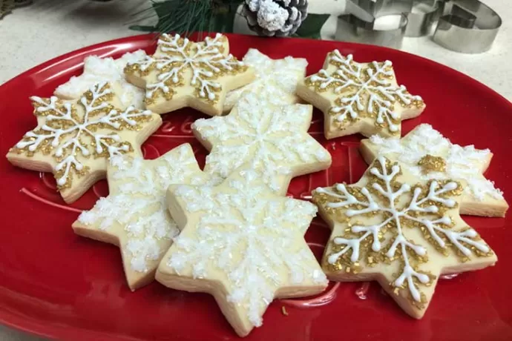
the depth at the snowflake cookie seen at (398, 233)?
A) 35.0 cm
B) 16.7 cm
A)
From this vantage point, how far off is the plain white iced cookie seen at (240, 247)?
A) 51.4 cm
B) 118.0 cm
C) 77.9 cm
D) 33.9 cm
D)
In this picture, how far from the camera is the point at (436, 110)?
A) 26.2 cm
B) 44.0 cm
B)
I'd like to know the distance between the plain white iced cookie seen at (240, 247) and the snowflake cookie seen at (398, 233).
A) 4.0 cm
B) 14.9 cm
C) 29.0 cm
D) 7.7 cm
D)
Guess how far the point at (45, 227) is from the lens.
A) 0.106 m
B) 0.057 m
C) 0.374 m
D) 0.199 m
C)
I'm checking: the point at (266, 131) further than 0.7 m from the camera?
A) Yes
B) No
B)
